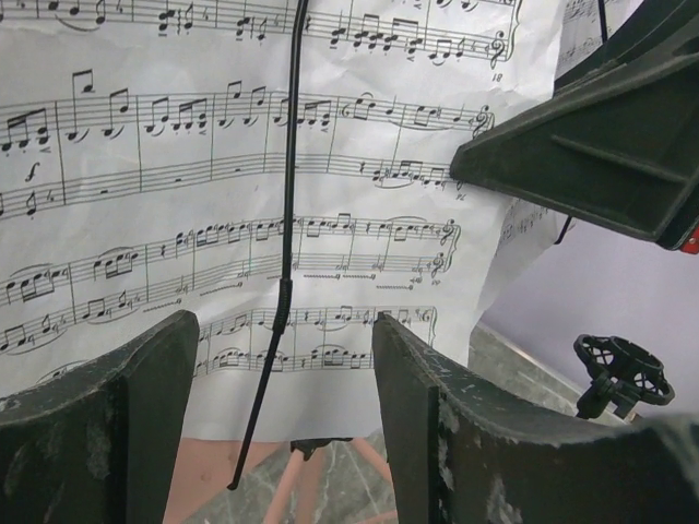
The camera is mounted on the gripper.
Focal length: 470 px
| the point at (348,390) depth from viewpoint | 22.5 centimetres |
| the point at (648,134) depth from viewpoint | 17.6 centimetres |
| the point at (526,249) camera depth | 32.3 centimetres |
| distance from camera to the point at (106,504) | 7.7 centimetres |
| the point at (526,249) distance from the point at (589,435) | 29.3 centimetres |
| distance the point at (412,487) to the point at (47,26) | 13.8 centimetres |
| direct distance the point at (348,390)–the point at (648,134) | 15.7 centimetres |
| the point at (47,26) depth estimate | 11.1 centimetres |
